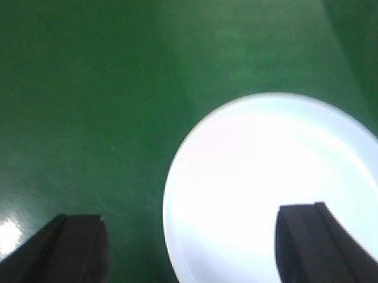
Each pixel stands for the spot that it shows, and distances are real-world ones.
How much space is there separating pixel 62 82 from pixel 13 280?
25.8 cm

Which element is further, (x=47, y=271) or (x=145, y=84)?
(x=145, y=84)

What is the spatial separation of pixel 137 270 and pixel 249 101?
5.86 inches

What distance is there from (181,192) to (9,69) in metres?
0.159

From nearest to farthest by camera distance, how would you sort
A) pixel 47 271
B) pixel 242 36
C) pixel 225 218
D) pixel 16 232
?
pixel 47 271 → pixel 16 232 → pixel 225 218 → pixel 242 36

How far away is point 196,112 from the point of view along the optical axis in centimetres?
33.3

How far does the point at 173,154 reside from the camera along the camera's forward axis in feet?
1.047

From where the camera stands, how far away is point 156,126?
32.3 cm

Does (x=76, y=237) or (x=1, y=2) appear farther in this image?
(x=1, y=2)

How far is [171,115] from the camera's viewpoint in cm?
32.8

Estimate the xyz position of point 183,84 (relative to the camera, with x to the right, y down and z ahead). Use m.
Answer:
(-0.004, -0.046, 0.338)

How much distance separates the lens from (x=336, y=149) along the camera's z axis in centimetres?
33.5

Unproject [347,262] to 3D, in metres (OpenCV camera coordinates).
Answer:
(0.032, 0.024, 0.086)

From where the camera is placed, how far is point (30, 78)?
12.45 inches

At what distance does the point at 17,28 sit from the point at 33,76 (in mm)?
43

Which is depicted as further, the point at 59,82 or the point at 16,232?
the point at 59,82

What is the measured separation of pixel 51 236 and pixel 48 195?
0.678 feet

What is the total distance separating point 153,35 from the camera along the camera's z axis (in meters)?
0.347

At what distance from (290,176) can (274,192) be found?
0.019m

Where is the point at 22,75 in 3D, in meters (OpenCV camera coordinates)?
(-0.125, -0.050, 0.316)

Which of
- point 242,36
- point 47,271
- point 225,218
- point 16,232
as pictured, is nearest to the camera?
point 47,271

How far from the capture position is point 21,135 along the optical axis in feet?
0.991

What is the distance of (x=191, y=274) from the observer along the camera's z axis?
0.285 meters
